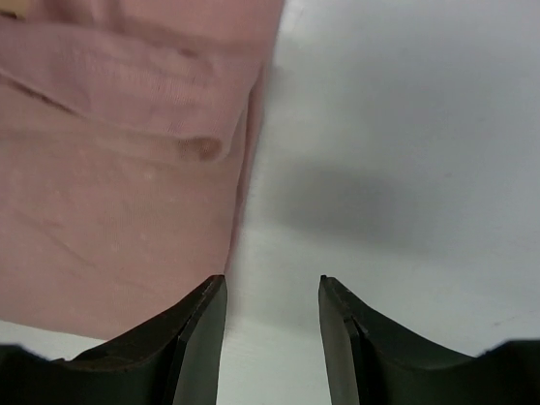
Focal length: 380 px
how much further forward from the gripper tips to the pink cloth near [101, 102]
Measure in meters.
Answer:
Approximately 0.054m.
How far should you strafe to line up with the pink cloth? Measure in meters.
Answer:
My estimate is 0.067m to the left.
